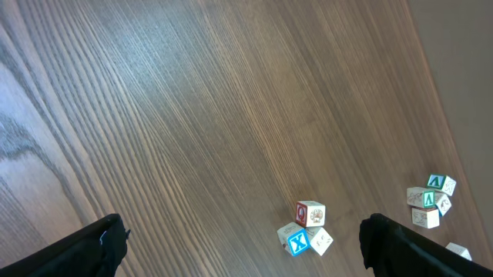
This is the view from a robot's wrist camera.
> What would it take, sideways and vertically, for the arm to point at the pale cube seen at <319, 237>?
[1] left: 10 centimeters / up: 21 centimeters
[2] left: 10 centimeters / down: 21 centimeters
[3] right: 10 centimeters / down: 21 centimeters
[4] right: 10 centimeters / up: 21 centimeters
3
> Where does the blue-faced cube seen at <291, 234> sit, left or right, with respect to the gripper?
[1] right
[2] left
1
> The pale cube seen at <319, 237>: how far in front of the fingers, along the direction the hand points?
[1] 5 centimeters
[2] 19 centimeters
[3] 37 centimeters
[4] 9 centimeters
2
> Does the end effector need a leftward or rightward shift to align with the horse cube seen at <310, 210>?
[1] left
[2] right
2
